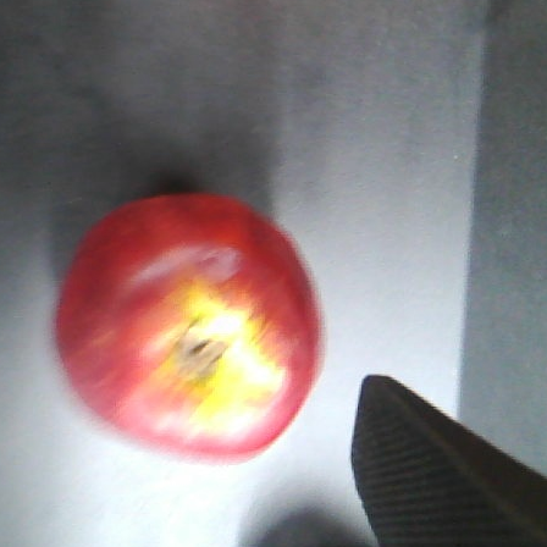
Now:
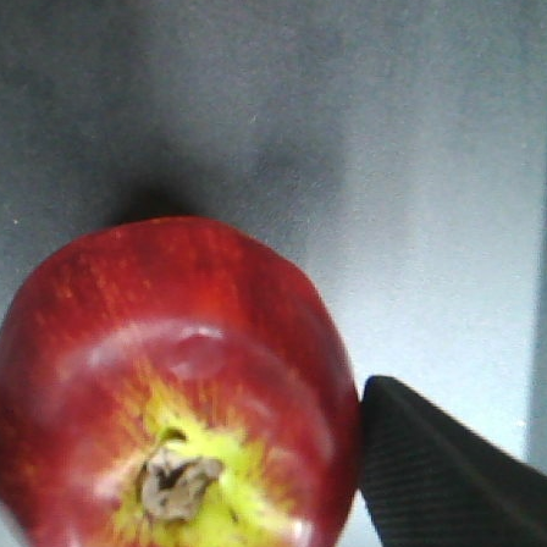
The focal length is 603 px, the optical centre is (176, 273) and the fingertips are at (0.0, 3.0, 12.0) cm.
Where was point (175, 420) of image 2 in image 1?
[201, 309]
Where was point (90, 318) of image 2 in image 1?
[145, 245]
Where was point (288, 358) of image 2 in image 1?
[276, 273]
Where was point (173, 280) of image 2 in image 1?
[202, 224]
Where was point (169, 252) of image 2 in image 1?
[198, 209]
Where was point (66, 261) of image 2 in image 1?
[126, 214]
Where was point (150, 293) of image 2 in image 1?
[187, 231]
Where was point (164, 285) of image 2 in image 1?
[195, 227]
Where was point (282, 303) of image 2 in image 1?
[272, 246]
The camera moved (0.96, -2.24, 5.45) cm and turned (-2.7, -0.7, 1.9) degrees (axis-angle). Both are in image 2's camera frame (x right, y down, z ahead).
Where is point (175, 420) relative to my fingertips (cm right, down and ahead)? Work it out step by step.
Same point in image 1: (201, 309)
Lens distortion: small
Corrected for the turn = (201, 309) rotated by (2.7, 0.7, -1.9) degrees = (209, 280)
Disparity in y = 280 − 420 = -140 px
Pixels from centre = 280 − 273 = 7 px
Depth = (focal length × move down − pixels from centre × move ahead) / disparity = (603 × (-2.24) − 7 × 5.45) / (-140) = (-1350.72 − 38.15) / (-140) = -1388.87 / (-140) = 9.9 cm
Right of the camera = (x − centre x) × depth / focal length = (175 − 176) × 9.9 / 603 = 0.0 cm
Down from the camera = (y − centre y) × depth / focal length = (420 − 273) × 9.9 / 603 = 2.4 cm
Offset = (right, down, depth) − fingertips = (0.0, 2.4, 9.9) − (0.0, 3.0, 12.0) = (0.0, -0.6, -2.1) cm
Is that point where the fingertips would close? maybe
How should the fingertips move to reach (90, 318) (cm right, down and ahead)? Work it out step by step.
Same point in image 1: (145, 245)
Lens distortion: small
Corrected for the turn = (145, 245) rotated by (2.7, 0.7, -1.9) degrees = (151, 217)
Disparity in y = 217 − 318 = -101 px
Pixels from centre = 217 − 273 = -56 px
Depth = (focal length × move down − pixels from centre × move ahead) / disparity = (603 × (-2.24) − (-56) × 5.45) / (-101) = (-1350.72 − (-305.2)) / (-101) = -1045.52 / (-101) = 10.4 cm
Right of the camera = (x − centre x) × depth / focal length = (90 − 176) × 10.4 / 603 = -1.5 cm
Down from the camera = (y − centre y) × depth / focal length = (318 − 273) × 10.4 / 603 = 0.8 cm
Offset = (right, down, depth) − fingertips = (-1.5, 0.8, 10.4) − (0.0, 3.0, 12.0) = (-1.5, -2.2, -1.6) cm
Is that point where the fingertips would close? no
